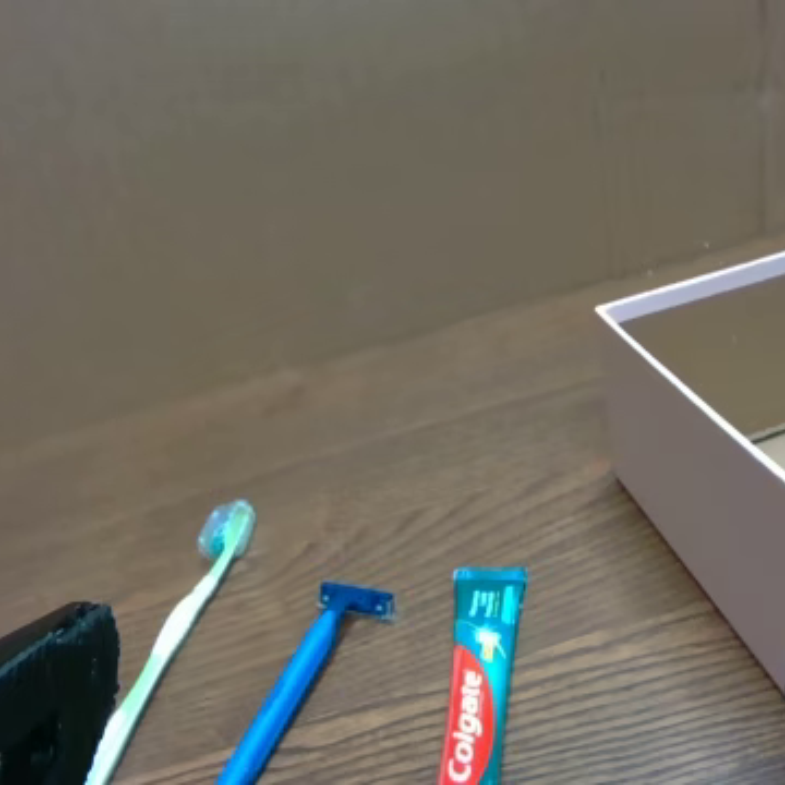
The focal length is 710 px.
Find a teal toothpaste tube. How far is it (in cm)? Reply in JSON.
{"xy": [489, 589], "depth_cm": 33.1}
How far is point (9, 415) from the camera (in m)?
0.591
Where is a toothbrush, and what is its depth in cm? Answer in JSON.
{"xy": [227, 526], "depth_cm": 41.5}
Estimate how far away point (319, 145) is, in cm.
53.4
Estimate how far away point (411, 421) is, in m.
0.496
